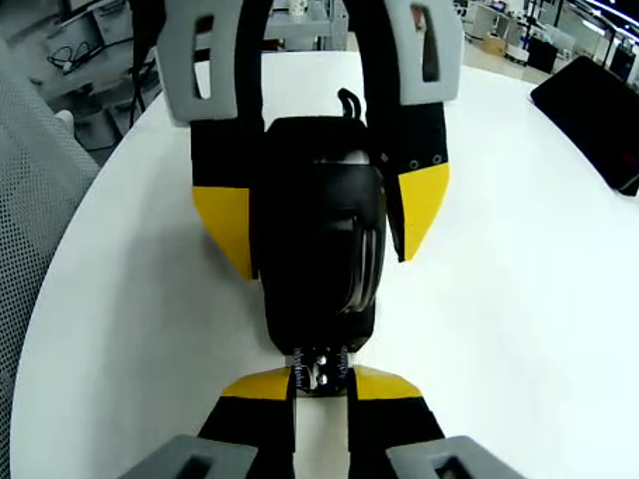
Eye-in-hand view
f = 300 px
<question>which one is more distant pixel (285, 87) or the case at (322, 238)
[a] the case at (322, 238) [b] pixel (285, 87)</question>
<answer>b</answer>
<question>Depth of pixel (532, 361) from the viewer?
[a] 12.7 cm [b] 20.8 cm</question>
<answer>a</answer>
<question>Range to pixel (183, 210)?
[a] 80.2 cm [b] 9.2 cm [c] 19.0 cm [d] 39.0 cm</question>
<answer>c</answer>
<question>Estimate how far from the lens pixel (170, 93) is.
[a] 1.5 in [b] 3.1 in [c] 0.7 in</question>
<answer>b</answer>
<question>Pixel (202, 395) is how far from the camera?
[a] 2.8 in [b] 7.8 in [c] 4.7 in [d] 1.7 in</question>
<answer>c</answer>
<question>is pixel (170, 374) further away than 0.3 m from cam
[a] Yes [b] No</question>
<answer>b</answer>
